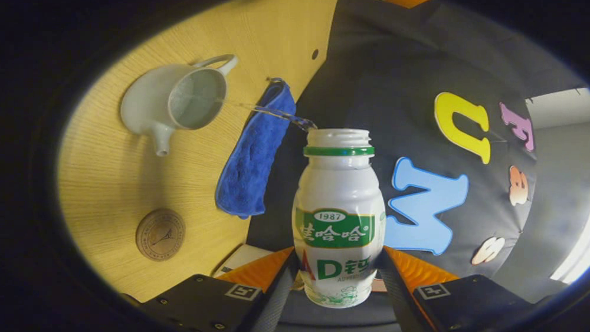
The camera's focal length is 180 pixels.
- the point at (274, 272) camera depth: 8.7 centimetres
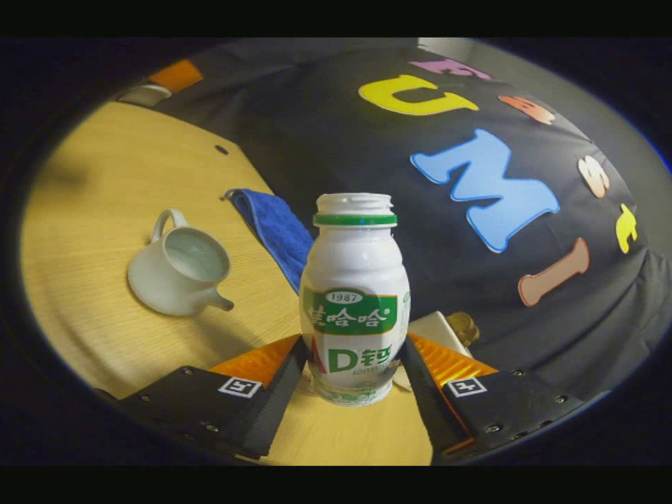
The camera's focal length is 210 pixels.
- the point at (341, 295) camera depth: 9.5 centimetres
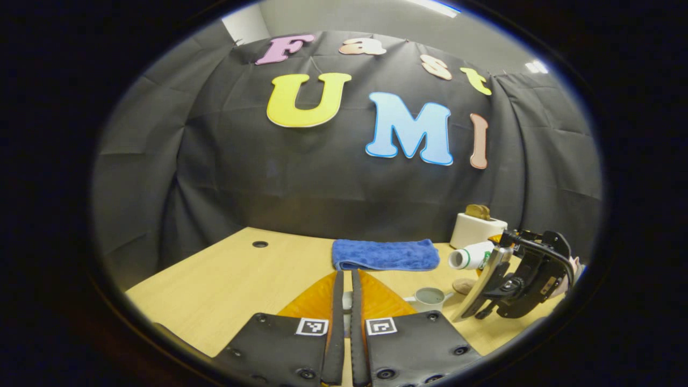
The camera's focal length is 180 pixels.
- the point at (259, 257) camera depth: 46.5 centimetres
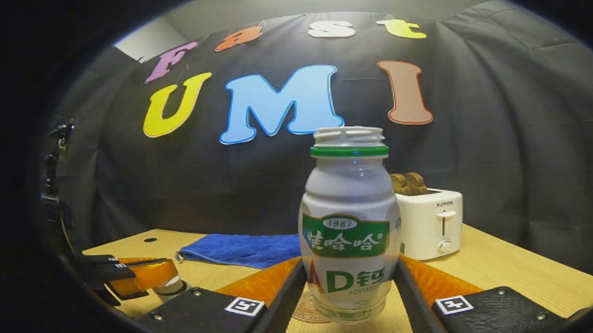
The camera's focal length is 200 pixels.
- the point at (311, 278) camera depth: 10.8 centimetres
